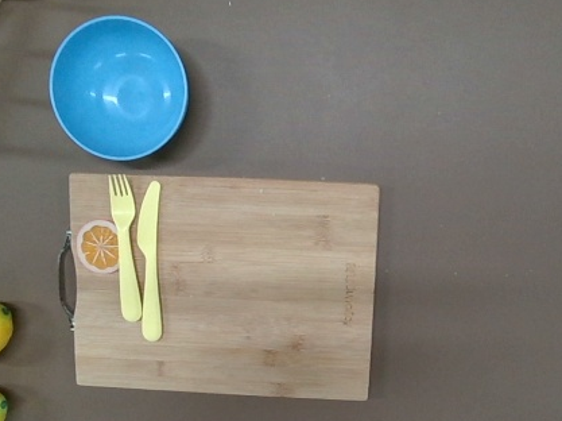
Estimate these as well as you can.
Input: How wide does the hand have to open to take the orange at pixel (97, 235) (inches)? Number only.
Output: 1.7
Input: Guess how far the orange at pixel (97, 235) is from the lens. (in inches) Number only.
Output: 21.6
